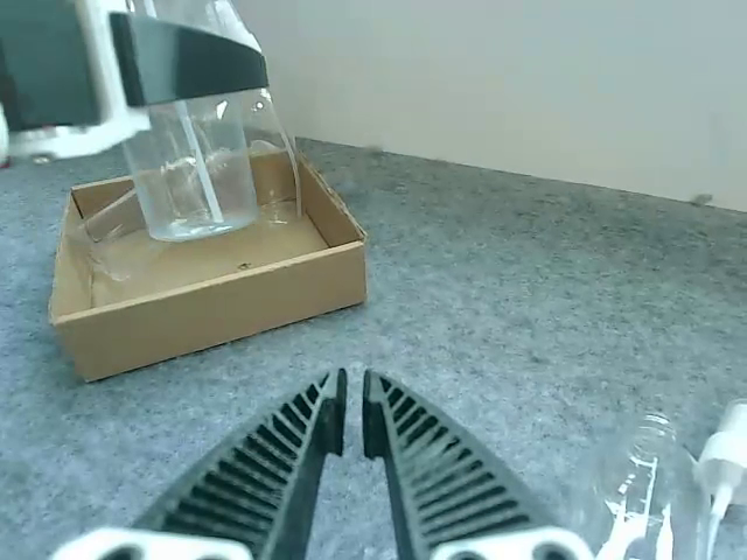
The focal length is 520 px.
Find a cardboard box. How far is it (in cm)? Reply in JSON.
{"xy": [211, 306], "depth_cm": 26.2}
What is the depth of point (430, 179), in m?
0.434
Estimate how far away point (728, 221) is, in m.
0.366
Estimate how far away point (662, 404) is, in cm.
24.4
